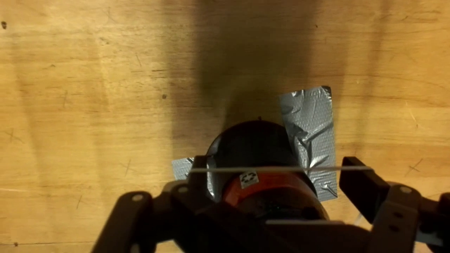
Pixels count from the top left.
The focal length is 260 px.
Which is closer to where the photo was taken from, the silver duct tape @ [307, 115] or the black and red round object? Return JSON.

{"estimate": "black and red round object"}

